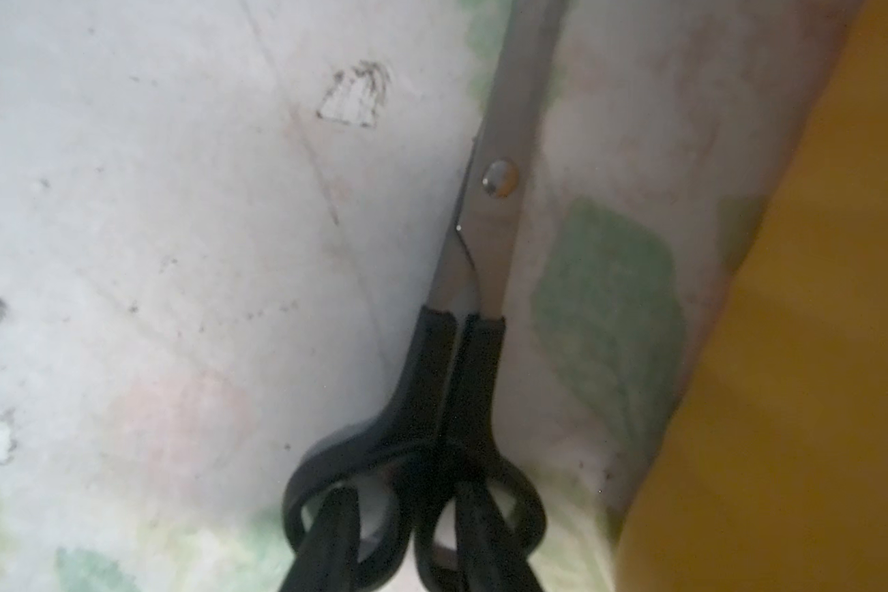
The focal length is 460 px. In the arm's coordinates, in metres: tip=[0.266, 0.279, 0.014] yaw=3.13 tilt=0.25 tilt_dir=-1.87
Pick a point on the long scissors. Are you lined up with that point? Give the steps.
Long scissors: at (426, 447)
Where the gripper would land: (395, 502)
Gap right in the image: about 0.006 m
Gap up in the image: about 0.014 m
Image right, in the arm's axes = (cos(yaw), sin(yaw)) = (cos(3.13), sin(3.13)) = (-1.000, 0.012)
Image up, in the arm's axes = (-sin(yaw), cos(yaw)) = (-0.012, -1.000)
Move = gap right * image right + gap up * image up = 0.006 * (-1.000, 0.012) + 0.014 * (-0.012, -1.000) = (-0.006, -0.014) m
New position = tip + move = (0.266, 0.279) + (-0.006, -0.014) = (0.260, 0.265) m
Length of the move = sqrt((-0.006)^2 + (-0.014)^2) = 0.015 m
Lined up (within 0.02 m)? 0.015 < 0.02, so yes
